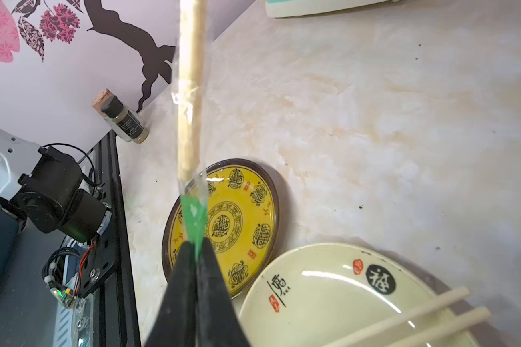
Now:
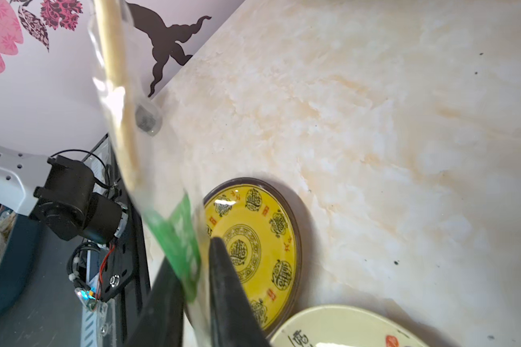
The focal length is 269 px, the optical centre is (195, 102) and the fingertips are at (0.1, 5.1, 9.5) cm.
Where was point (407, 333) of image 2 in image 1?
[371, 252]
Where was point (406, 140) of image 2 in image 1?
[365, 113]
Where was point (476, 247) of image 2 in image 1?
[424, 183]
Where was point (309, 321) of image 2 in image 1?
[286, 263]
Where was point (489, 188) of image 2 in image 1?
[431, 138]
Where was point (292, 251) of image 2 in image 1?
[271, 214]
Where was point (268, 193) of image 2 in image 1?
[250, 170]
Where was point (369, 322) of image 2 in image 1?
[339, 253]
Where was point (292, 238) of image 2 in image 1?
[271, 202]
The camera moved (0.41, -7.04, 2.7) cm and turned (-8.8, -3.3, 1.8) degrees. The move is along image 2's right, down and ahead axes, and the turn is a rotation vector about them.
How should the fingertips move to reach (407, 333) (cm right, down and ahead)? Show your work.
Same point in image 1: (371, 252)
Lens distortion: small
Without the rotation = (371, 252) rotated by (8.8, 3.3, -1.8) degrees = (385, 201)
Disparity in y = 201 − 333 = -132 px
Pixels from centre = 201 − 102 = 99 px
Depth = (focal length × move down − pixels from centre × move ahead) ÷ disparity = (269 × (-7.04) − 99 × 2.7) ÷ (-132) = (-1893.76 − 267.3) ÷ (-132) = -2161.06 ÷ (-132) = 16.4 cm
Right of the camera ≈ 12.9 cm
Down from the camera ≈ 13.1 cm
From the fingertips = (right, down, depth) − fingertips = (12.9, 13.1, 16.4) − (0.1, 5.1, 9.5) = (12.8, 8.0, 6.9) cm
Between the fingers? no
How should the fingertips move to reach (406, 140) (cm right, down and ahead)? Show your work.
Same point in image 1: (365, 113)
Lens distortion: small
Without the rotation = (365, 113) rotated by (8.8, 3.3, -1.8) degrees = (389, 65)
Disparity in y = 65 − 140 = -75 px
Pixels from centre = 65 − 102 = -37 px
Depth = (focal length × move down − pixels from centre × move ahead) ÷ disparity = (269 × (-7.04) − (-37) × 2.7) ÷ (-75) = (-1893.76 − (-99.9)) ÷ (-75) = -1793.86 ÷ (-75) = 23.9 cm
Right of the camera ≈ 18.8 cm
Down from the camera ≈ 3.2 cm
From the fingertips = (right, down, depth) − fingertips = (18.8, 3.2, 23.9) − (0.1, 5.1, 9.5) = (18.7, -1.9, 14.4) cm
Between the fingers? no
